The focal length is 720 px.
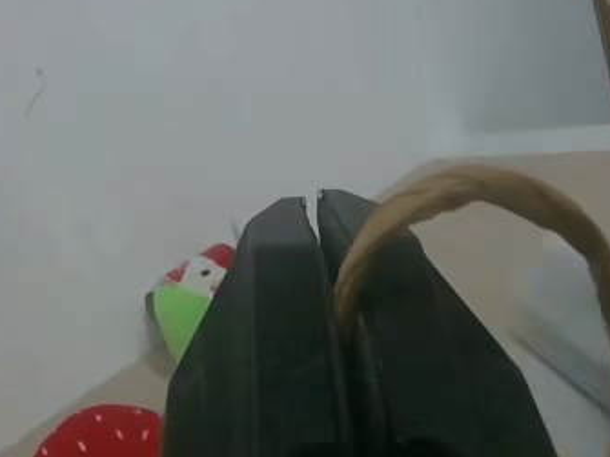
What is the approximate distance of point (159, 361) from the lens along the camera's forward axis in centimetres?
59.5

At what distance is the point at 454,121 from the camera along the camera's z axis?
0.908 metres

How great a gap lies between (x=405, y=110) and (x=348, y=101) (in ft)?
0.281

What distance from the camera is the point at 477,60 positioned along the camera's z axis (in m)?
0.938

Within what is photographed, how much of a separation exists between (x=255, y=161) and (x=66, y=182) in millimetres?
203

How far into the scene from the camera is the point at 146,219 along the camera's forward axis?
0.631 meters

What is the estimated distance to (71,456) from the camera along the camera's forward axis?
0.416m

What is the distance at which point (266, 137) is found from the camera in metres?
0.730

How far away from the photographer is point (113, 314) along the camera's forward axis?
1.988 ft

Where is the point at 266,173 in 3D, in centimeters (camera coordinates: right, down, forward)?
(-3.9, -5.5, 72.7)

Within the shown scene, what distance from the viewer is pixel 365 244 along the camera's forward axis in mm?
73

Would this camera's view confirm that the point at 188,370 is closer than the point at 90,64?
Yes

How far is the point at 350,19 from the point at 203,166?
262 millimetres

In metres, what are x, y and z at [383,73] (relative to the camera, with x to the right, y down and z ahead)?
(0.089, -0.178, 0.830)

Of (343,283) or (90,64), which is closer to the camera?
(343,283)

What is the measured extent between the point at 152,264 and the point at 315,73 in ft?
0.934

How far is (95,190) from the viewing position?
60.0 centimetres

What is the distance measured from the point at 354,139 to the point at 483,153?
0.512 feet

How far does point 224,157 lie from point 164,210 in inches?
3.44

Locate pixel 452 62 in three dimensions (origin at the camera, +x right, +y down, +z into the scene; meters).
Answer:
(0.183, -0.207, 0.905)
